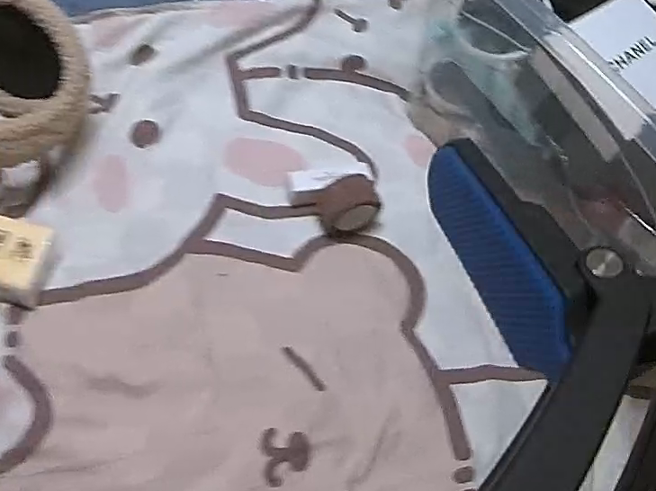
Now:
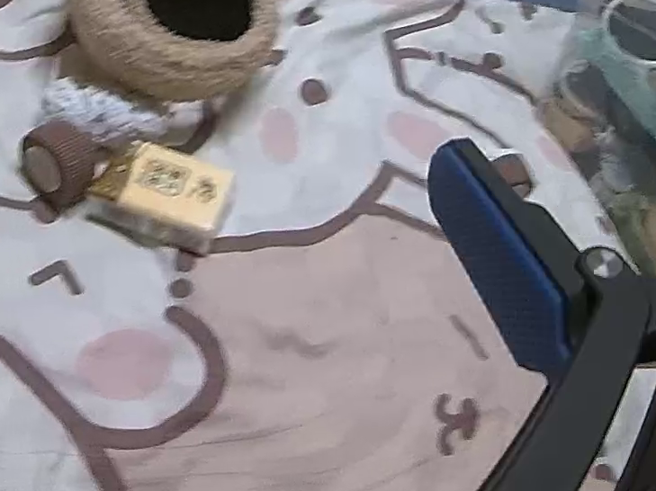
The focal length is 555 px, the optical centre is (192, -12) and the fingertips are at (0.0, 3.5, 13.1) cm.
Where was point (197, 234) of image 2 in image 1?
[17, 291]
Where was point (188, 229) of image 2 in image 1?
[9, 288]
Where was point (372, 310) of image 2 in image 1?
[197, 350]
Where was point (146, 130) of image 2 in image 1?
out of view
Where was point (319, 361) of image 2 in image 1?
[142, 400]
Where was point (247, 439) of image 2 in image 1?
[73, 471]
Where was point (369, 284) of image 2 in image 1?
[194, 324]
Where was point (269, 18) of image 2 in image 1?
[75, 77]
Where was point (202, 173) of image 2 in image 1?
[21, 234]
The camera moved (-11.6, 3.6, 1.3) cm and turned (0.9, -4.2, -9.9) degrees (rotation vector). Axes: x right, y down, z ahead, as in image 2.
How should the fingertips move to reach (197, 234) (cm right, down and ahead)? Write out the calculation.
Match in image 1: (17, 291)
Lens distortion: too large to triangulate
Estimated depth ≈ 27.8 cm
Right of the camera ≈ 0.3 cm
Down from the camera ≈ 13.3 cm
From the fingertips = (right, down, depth) - fingertips = (0.3, 13.3, 27.8) - (0.0, 3.5, 13.1) = (0.3, 9.8, 14.7) cm
Is that point where the fingertips would close? no
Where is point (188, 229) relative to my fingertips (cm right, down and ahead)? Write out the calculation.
Match in image 1: (9, 288)
Lens distortion: too large to triangulate
Estimated depth ≈ 27.8 cm
Right of the camera ≈ -0.2 cm
Down from the camera ≈ 13.0 cm
From the fingertips = (right, down, depth) - fingertips = (-0.2, 13.0, 27.8) - (0.0, 3.5, 13.1) = (-0.2, 9.5, 14.7) cm
Is that point where the fingertips would close? no
